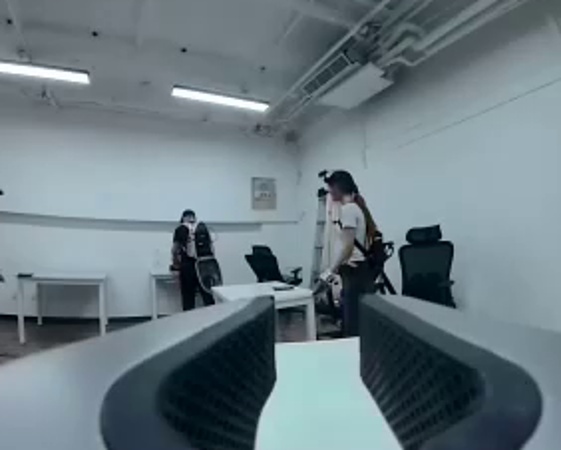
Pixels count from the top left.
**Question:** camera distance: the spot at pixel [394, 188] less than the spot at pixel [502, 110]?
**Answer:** No.

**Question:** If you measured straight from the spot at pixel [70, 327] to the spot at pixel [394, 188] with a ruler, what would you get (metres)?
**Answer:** Roughly 4.57 m.

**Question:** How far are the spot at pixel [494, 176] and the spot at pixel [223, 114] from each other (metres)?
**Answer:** Roughly 3.95 m.

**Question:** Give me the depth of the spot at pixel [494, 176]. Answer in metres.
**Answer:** Roughly 2.32 m.

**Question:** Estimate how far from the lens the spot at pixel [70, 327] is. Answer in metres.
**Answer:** Roughly 3.69 m.

